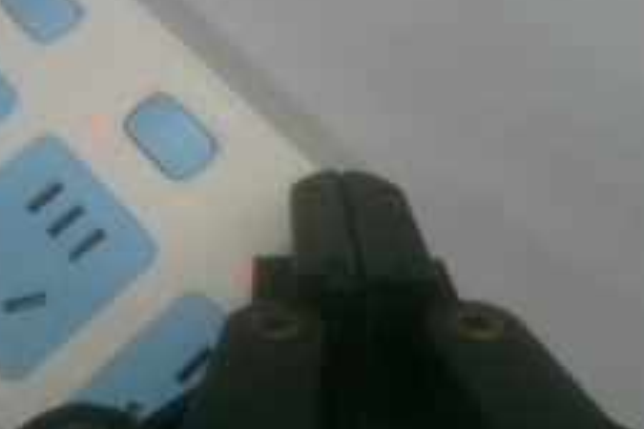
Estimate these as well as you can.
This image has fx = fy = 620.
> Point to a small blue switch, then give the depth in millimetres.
(170, 135), 121 mm
